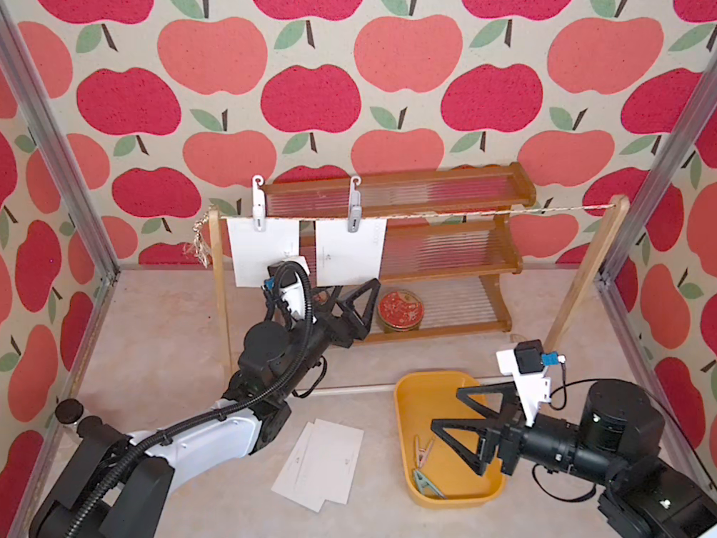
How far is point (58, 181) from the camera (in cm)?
105.9
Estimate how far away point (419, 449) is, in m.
0.93
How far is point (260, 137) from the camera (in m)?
1.03
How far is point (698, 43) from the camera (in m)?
0.88
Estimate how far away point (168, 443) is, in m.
0.52
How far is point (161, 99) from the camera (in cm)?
96.5
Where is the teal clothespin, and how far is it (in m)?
(421, 482), 0.890 m
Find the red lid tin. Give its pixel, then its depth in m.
(398, 310), 1.102 m
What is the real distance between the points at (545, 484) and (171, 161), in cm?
93.4
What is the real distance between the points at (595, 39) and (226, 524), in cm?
103.0
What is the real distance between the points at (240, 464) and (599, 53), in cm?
95.0
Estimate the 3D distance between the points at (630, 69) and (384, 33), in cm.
44.4
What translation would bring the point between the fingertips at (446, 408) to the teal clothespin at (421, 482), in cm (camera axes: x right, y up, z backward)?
0.6, -16.5, -22.0
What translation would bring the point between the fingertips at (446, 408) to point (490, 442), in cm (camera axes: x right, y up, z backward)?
2.7, -2.1, 9.5
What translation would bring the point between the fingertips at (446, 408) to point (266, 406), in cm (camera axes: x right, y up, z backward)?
-23.3, 0.1, -0.9
